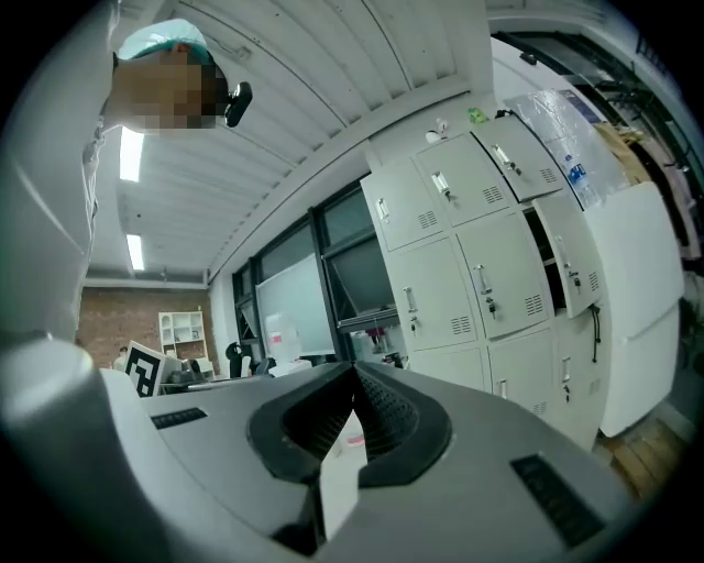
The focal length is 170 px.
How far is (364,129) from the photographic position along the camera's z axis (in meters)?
1.273

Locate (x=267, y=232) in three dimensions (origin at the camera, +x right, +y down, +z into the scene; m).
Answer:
(-1.292, -0.733, 2.311)

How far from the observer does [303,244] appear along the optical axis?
7.255ft

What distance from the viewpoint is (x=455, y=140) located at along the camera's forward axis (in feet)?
1.841

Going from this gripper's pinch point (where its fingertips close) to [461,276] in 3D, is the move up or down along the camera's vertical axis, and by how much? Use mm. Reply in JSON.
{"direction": "up", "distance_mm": 69}

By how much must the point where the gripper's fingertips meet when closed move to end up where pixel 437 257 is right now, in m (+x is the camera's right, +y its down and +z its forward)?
(0.345, -0.145, 0.514)

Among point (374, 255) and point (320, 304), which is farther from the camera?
point (320, 304)

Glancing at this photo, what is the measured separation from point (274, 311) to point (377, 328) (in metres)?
1.752

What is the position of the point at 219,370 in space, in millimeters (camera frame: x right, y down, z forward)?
(-3166, 2123, 3027)

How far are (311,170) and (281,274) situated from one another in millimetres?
1510

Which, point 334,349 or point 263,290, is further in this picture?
point 263,290

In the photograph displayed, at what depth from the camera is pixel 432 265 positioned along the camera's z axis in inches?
24.77

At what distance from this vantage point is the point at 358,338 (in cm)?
178.0

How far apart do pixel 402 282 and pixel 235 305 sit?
3.671 meters

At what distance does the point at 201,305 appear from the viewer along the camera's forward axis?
10.428 ft

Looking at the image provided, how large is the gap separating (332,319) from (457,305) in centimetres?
134.4

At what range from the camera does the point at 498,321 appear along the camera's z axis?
481 mm

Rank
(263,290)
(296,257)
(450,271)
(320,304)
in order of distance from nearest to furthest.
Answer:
1. (450,271)
2. (320,304)
3. (296,257)
4. (263,290)

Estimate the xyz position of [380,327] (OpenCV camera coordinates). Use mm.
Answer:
(250, 429, 1488)

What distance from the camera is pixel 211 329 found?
3.212m

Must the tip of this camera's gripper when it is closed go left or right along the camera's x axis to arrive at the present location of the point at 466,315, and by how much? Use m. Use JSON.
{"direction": "right", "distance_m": 0.439}

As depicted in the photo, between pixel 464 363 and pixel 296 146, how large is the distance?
219.6cm

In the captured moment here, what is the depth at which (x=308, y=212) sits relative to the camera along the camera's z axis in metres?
2.033

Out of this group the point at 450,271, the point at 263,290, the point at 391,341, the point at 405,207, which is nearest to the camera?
the point at 450,271

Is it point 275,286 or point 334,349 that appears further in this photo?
point 275,286

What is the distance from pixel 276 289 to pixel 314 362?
122.5cm

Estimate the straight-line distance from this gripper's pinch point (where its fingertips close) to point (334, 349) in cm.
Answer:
172.4
